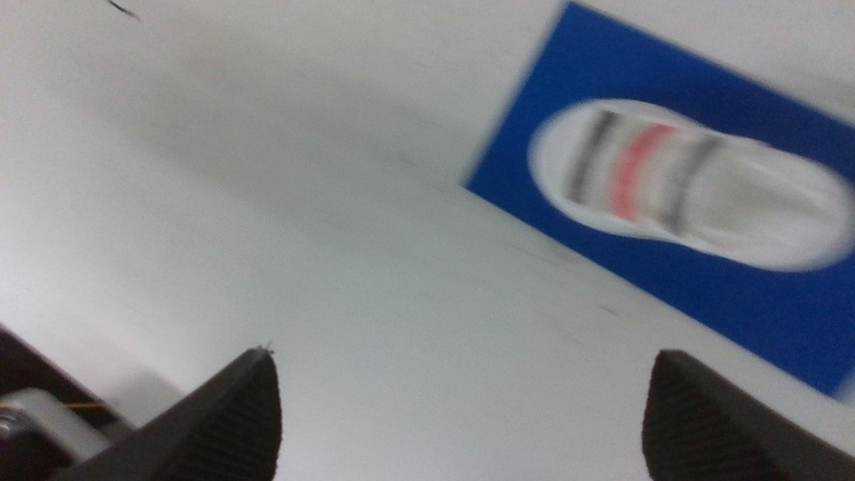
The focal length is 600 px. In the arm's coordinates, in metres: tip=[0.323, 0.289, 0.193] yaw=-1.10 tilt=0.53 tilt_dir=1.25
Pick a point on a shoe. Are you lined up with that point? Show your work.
Shoe: at (688, 183)
Going straight down, the gripper lands at: (586, 317)
Error right in the image ≈ 0.044 m
Error up in the image ≈ 0.057 m
Image right, in the arm's axes = (cos(yaw), sin(yaw)) = (cos(-1.10), sin(-1.10)) = (0.454, -0.891)
Image up, in the arm's axes = (-sin(yaw), cos(yaw)) = (0.891, 0.454)
Move = error right · image right + error up · image up = 0.044 · (0.454, -0.891) + 0.057 · (0.891, 0.454) = (0.071, -0.013) m
Goal = tip + move = (0.323, 0.289) + (0.071, -0.013) = (0.394, 0.276) m
Length of the move = √(0.071² + (-0.013)²) = 0.072 m
Lined up (within 0.02 m)? 0.072 ≥ 0.02, so no
